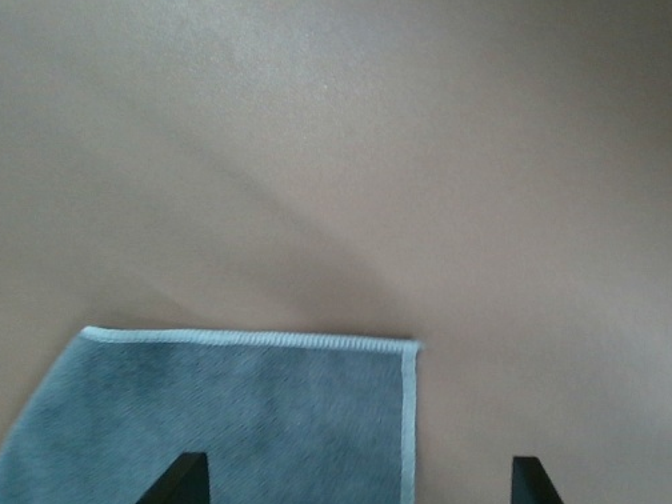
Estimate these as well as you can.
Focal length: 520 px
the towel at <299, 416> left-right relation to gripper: Left.
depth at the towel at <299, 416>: 245 mm.
